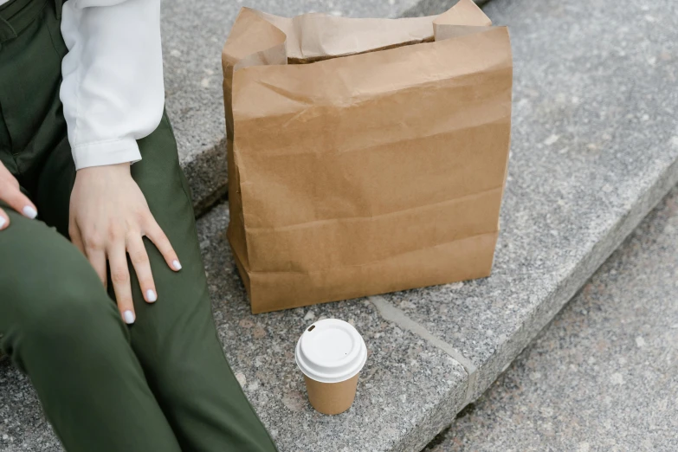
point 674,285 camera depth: 159.2 cm
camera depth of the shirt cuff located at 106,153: 115.2 cm
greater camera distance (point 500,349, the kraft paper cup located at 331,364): point 500,349
